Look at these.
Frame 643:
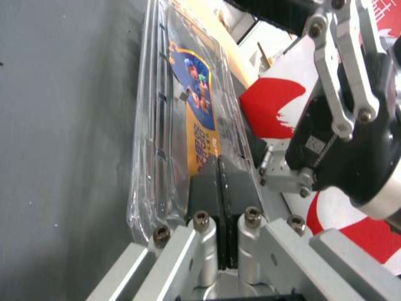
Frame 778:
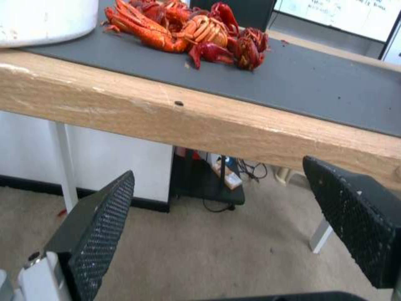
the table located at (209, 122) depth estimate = 13.1cm.
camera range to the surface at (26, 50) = 14.0cm.
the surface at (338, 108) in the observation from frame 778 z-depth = 19.2cm.
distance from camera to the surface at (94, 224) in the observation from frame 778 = 8.0cm.
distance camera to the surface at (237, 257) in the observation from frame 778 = 98.7cm.
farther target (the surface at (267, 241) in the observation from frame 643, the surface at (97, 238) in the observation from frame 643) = The surface at (97, 238) in the observation from frame 643.
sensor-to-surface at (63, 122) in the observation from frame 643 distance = 10.6cm.
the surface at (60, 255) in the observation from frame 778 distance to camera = 6.8cm.
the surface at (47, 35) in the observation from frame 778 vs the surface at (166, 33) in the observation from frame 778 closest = The surface at (47, 35) in the observation from frame 778.
